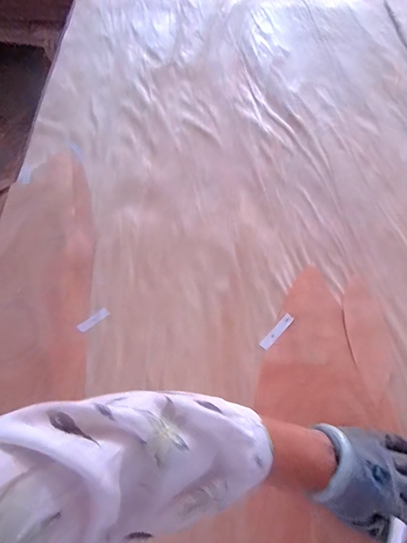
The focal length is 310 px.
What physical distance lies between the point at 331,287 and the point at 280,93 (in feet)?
1.597

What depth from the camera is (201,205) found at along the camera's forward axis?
54.1 centimetres

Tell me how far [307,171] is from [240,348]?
0.374 meters

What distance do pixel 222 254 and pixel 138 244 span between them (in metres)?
0.135

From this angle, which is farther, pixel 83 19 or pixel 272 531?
pixel 83 19

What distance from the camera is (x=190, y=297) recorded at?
45.7 cm

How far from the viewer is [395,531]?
0.281 metres

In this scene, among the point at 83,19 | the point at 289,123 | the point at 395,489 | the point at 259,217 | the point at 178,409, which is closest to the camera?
the point at 178,409

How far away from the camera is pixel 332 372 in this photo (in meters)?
0.410

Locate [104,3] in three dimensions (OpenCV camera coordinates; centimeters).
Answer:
(-27.3, -73.7, 84.6)

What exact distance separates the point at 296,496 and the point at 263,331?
191 millimetres

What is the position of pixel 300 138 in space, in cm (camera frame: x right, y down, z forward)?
(20.2, -27.6, 64.0)

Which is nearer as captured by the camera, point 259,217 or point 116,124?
point 259,217

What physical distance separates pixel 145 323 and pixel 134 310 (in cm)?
2.6

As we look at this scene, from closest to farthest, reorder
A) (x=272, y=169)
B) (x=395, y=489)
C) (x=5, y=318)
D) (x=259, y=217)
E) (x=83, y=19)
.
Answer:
(x=395, y=489)
(x=5, y=318)
(x=259, y=217)
(x=272, y=169)
(x=83, y=19)

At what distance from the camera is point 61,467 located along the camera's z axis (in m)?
0.159

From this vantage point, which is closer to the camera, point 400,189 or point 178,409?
point 178,409

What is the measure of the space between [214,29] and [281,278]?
2.459ft

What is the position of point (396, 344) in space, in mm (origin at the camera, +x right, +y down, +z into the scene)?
(277, 105, 440)

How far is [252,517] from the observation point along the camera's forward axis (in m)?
0.328

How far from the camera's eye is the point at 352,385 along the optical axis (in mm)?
406

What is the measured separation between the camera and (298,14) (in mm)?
884

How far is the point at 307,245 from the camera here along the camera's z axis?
20.36 inches
